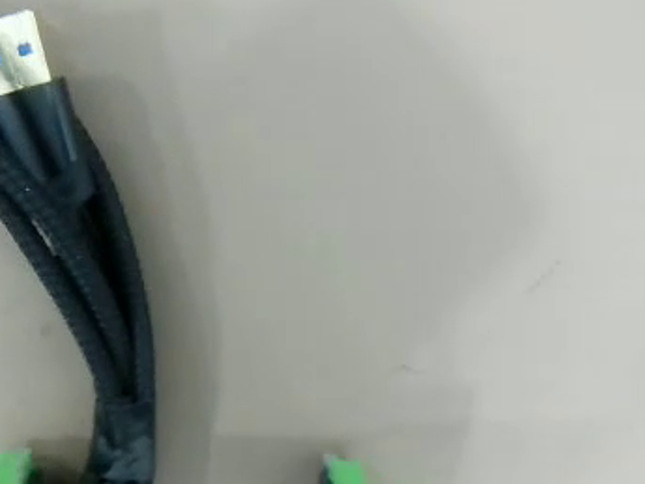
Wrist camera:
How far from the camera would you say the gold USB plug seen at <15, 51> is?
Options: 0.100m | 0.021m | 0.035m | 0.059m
0.100m
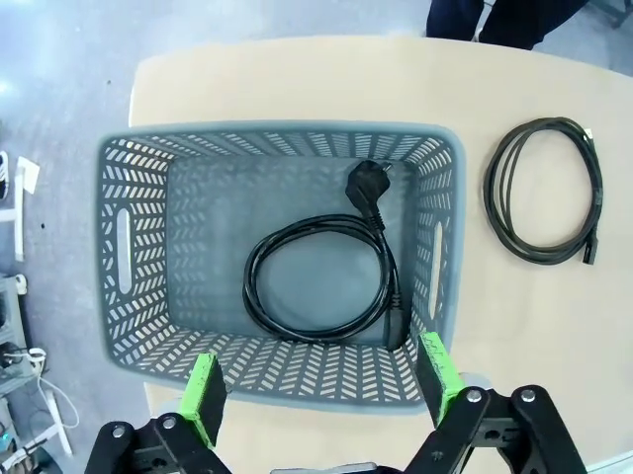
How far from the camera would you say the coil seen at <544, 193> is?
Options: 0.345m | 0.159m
0.345m
